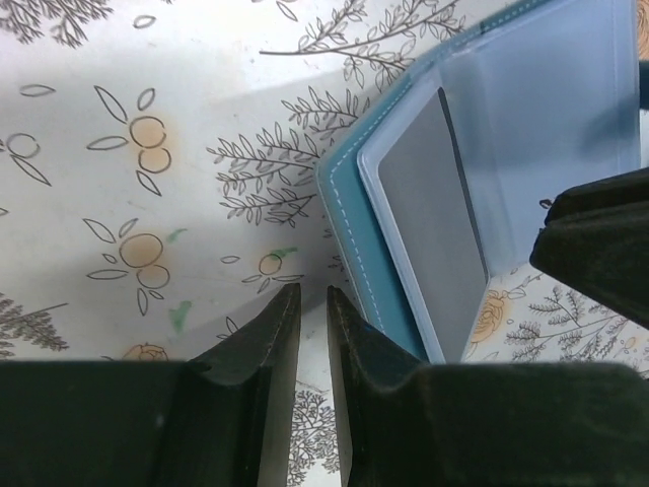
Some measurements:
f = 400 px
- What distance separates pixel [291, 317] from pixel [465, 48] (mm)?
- roughly 106 millimeters
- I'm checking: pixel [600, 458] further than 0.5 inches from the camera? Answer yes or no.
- yes
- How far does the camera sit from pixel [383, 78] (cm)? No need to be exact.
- roughly 13 centimeters
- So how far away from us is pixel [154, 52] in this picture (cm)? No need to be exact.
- roughly 11 centimeters
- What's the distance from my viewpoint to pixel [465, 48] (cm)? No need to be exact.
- roughly 13 centimeters
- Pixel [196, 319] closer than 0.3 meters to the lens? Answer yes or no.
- yes
